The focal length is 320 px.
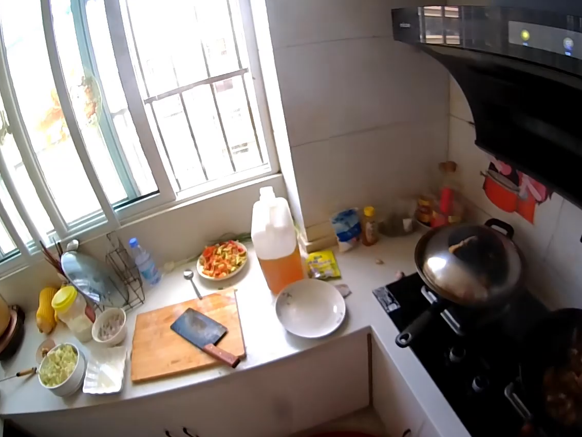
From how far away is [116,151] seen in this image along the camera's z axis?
3.417 feet

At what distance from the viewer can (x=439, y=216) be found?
101.0 centimetres

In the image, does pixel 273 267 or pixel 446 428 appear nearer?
pixel 446 428

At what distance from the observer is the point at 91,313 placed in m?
0.96

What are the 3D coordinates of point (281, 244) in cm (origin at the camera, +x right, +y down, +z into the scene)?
(-2.6, 7.2, 89.2)

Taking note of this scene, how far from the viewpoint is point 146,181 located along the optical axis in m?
1.17

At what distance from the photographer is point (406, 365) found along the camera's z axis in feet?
2.33

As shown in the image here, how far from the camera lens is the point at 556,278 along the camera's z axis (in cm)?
66.9

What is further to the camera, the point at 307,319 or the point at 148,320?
the point at 148,320

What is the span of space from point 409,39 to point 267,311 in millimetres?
842

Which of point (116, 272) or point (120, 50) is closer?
point (120, 50)

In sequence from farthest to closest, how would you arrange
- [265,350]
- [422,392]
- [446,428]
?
[265,350] > [422,392] > [446,428]

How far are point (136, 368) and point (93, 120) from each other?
0.85 metres

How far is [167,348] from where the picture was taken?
2.867ft

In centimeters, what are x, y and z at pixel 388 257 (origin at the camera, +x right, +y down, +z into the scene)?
(32.7, 13.1, 103.1)

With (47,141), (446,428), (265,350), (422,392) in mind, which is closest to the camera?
(446,428)

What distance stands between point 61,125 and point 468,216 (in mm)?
1560

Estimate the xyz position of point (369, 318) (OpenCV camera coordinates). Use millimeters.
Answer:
(219, 284, 849)

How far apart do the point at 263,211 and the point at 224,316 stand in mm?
352

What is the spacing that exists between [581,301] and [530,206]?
338mm

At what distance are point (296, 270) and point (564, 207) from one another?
2.769 ft

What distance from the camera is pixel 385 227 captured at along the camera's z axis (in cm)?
110.4

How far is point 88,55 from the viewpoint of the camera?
0.83 metres
